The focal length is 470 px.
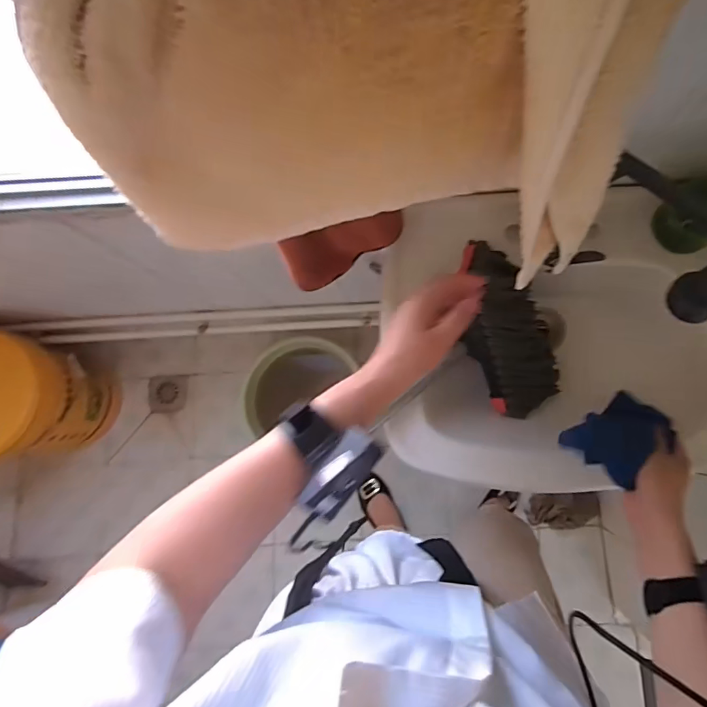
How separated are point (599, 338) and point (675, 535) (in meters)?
0.402

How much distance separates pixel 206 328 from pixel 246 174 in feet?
3.630

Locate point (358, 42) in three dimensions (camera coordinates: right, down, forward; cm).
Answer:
(0.3, -11.8, 16.9)

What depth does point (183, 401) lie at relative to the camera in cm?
148.2

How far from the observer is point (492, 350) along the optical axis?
616mm

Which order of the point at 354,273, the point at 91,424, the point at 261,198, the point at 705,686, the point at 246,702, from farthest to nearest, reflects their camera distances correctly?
the point at 91,424 → the point at 354,273 → the point at 705,686 → the point at 261,198 → the point at 246,702

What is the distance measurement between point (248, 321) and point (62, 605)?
1008 mm

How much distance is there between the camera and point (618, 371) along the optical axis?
2.410ft

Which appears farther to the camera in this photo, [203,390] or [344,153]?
[203,390]

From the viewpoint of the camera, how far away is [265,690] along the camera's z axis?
0.809ft

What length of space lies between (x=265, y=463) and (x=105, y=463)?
1292 mm

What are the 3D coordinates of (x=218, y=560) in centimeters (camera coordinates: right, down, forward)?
(-8.8, 14.0, 35.1)

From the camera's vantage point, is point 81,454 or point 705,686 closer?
point 705,686

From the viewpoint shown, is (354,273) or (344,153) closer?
(344,153)

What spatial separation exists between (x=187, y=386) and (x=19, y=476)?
18.14 inches

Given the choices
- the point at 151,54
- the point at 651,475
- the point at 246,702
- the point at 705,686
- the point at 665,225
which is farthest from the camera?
the point at 665,225

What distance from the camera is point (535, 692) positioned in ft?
0.890

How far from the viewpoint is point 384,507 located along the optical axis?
4.437 ft

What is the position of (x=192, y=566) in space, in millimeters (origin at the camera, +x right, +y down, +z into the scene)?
(-102, 139, 339)

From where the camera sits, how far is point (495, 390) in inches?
26.04

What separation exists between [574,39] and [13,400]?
1.526m

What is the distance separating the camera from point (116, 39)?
16.6cm

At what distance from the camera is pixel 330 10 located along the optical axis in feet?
0.526
